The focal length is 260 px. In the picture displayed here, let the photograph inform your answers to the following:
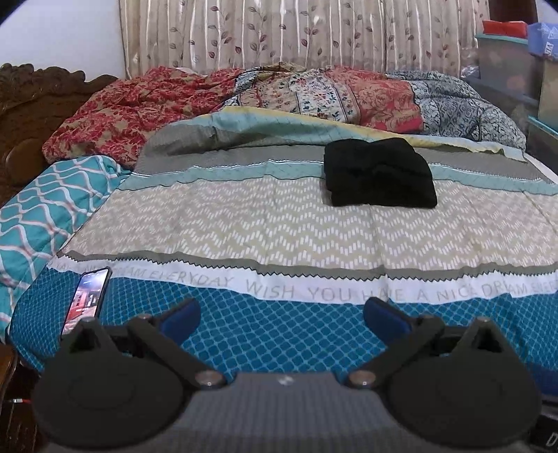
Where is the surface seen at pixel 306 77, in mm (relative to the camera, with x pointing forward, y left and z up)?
(855, -80, 619)

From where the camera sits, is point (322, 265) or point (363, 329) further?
point (322, 265)

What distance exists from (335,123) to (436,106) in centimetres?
38.9

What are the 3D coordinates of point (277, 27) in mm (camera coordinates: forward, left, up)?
(986, 42, 1068)

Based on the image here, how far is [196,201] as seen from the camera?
1.647 ft

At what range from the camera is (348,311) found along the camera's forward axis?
286 mm

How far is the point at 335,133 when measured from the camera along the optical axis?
0.662 m

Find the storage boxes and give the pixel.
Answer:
(513, 59)

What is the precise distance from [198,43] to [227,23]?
18.9cm

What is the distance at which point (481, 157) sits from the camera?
595 mm

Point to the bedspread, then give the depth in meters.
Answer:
[279,216], 0.451 meters

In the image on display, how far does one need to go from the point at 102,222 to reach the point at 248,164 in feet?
1.318

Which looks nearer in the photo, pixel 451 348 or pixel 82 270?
pixel 451 348

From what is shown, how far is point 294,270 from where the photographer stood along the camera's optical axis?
1.134 ft

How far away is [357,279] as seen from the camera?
0.324 metres

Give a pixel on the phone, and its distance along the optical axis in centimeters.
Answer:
(85, 300), 31.7 centimeters

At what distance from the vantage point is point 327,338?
260 mm

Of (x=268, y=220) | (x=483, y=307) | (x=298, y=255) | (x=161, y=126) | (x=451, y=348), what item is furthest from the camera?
(x=161, y=126)

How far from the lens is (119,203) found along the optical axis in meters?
0.570

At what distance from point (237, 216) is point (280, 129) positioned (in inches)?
14.67
